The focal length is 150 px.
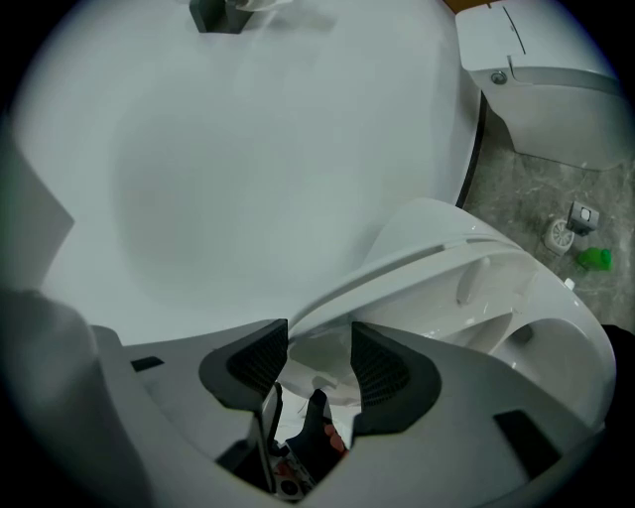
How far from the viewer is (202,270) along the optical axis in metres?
0.342

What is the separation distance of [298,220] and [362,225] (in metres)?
0.192

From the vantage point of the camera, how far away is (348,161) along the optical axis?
328mm

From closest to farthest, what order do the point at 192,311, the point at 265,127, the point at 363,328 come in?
1. the point at 363,328
2. the point at 265,127
3. the point at 192,311

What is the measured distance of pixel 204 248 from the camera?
0.319 m

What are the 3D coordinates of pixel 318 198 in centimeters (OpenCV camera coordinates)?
(0.2, -12.5, 35.4)

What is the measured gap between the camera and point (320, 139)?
28.8cm

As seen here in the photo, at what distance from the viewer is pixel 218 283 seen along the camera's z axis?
14.68 inches

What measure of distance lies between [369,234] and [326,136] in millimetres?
299

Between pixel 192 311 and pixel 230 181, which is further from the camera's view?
pixel 192 311

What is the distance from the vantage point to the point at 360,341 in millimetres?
78

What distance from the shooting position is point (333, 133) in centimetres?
28.8

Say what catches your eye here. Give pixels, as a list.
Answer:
- raised toilet seat [446, 262]

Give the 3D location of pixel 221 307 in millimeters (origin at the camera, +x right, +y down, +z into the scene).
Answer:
(-305, 179, 412)

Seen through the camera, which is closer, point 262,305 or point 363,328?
point 363,328

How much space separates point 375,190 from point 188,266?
0.547 m

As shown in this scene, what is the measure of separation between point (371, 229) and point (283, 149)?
329mm

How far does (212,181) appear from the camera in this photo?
262mm
